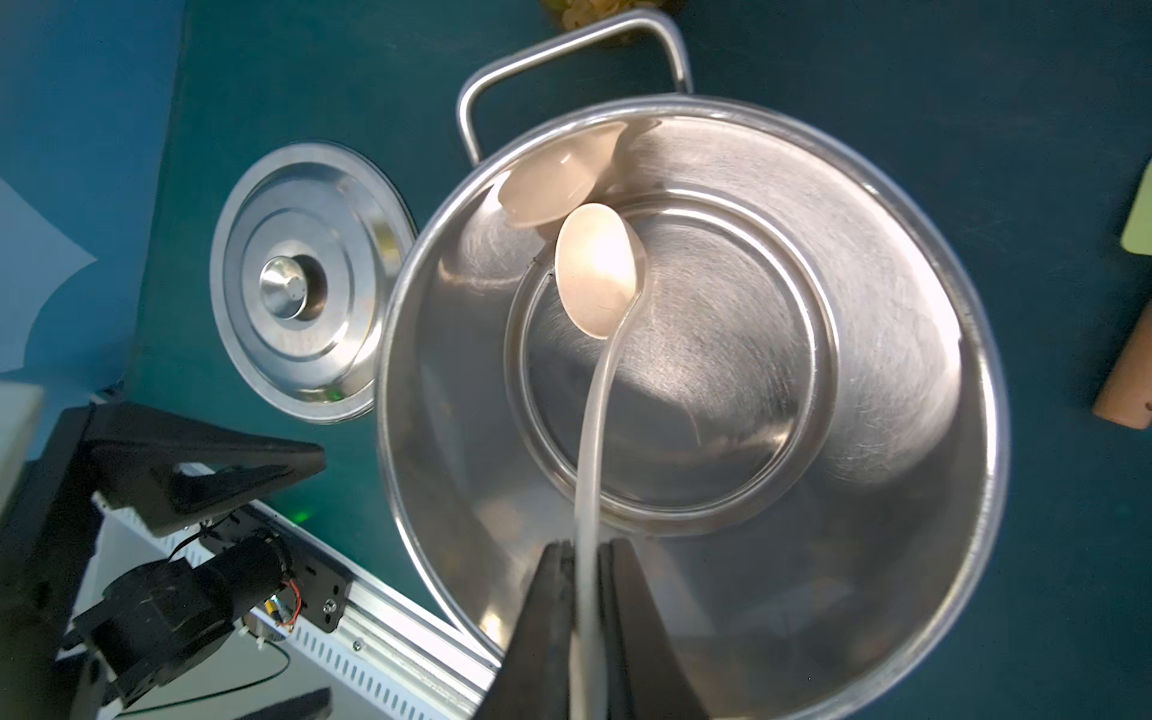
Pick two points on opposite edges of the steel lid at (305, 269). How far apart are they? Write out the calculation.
True size ~ 26.0 cm
Opposite edges: (271, 404), (337, 145)
Size in the image = sqrt((337 - 271)**2 + (404 - 145)**2) = 267 px
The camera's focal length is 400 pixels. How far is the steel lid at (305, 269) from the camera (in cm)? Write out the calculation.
Depth = focal length * true size / size in the image = 400 * 26.0 / 267 = 39.0 cm
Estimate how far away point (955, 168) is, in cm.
27.7
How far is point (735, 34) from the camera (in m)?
0.300
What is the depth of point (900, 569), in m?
0.179
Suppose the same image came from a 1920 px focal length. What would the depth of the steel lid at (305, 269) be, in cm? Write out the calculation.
Depth = focal length * true size / size in the image = 1920 * 26.0 / 267 = 187.0 cm
